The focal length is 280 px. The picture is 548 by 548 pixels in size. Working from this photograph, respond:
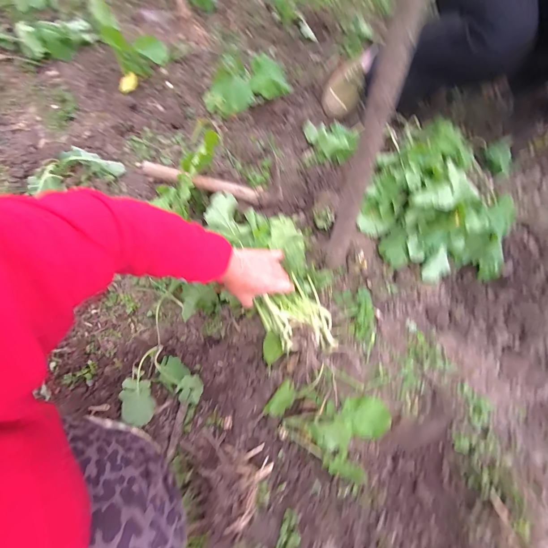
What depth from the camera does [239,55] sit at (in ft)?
2.96

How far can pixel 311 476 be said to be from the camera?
0.54 m

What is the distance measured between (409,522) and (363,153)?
0.64 meters

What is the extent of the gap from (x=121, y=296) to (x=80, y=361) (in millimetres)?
154

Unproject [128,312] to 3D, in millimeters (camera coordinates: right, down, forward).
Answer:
(-325, 87, 631)

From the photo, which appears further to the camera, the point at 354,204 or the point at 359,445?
the point at 359,445

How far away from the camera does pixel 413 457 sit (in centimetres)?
58.3

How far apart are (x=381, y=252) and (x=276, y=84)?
0.53 meters

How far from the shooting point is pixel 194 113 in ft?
2.59

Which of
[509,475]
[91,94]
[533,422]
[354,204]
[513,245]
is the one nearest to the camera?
[354,204]

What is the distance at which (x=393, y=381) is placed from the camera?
55.1 centimetres

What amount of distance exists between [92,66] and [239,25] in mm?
488

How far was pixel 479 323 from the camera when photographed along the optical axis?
59.6 cm

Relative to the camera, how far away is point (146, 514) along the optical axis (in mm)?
251

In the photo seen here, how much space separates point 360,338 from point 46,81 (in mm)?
1137

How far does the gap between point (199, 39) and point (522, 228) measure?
1.04m

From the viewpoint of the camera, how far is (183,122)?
792mm

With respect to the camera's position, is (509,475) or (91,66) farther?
(91,66)

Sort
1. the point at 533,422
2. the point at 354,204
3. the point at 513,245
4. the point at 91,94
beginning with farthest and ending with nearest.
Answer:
1. the point at 91,94
2. the point at 513,245
3. the point at 533,422
4. the point at 354,204

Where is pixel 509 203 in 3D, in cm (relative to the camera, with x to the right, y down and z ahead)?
(54.6, -16.2, 65.3)

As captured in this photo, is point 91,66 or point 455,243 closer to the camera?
point 455,243

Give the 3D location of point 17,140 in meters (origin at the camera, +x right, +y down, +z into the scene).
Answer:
(-0.705, -0.366, 0.774)

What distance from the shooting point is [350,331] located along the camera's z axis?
0.56 metres
